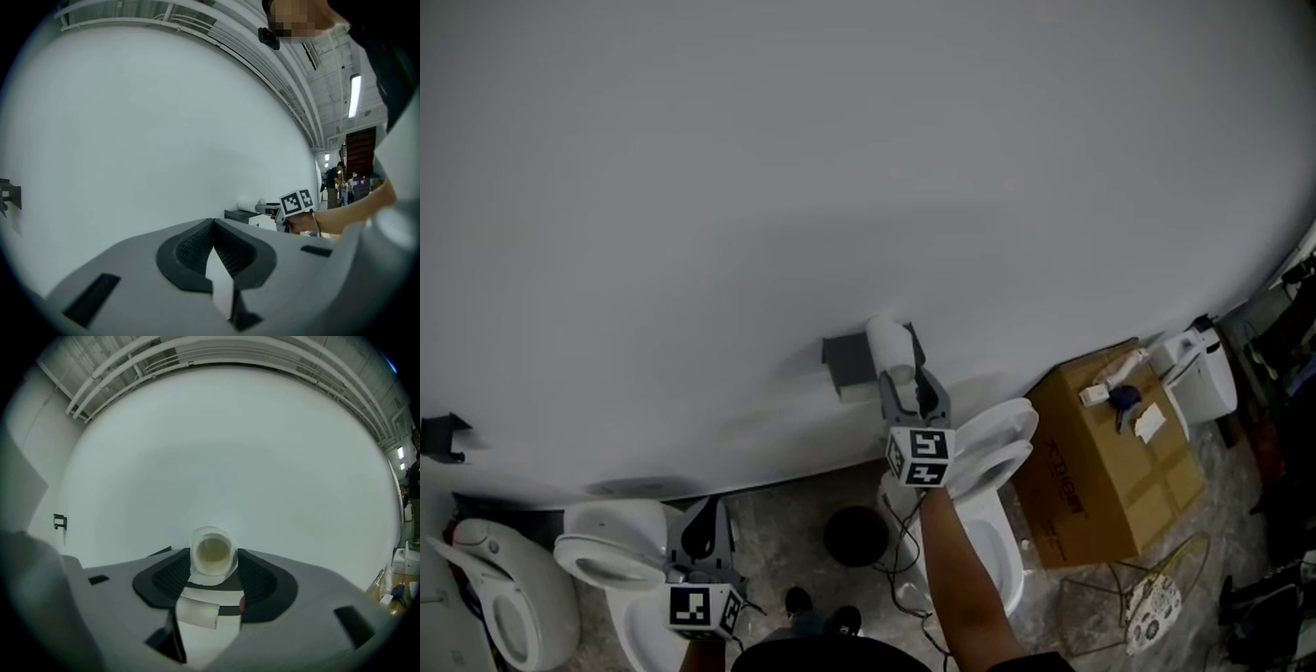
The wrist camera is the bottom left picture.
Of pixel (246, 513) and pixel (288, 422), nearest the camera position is pixel (246, 513).
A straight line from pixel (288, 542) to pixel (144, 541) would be 0.35 meters long.
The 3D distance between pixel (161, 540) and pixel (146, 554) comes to 0.06 meters.
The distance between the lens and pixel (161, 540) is 0.21 meters.
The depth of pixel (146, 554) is 0.21 meters.
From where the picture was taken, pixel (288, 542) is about 0.18 meters away.
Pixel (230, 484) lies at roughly 0.23 meters from the camera.
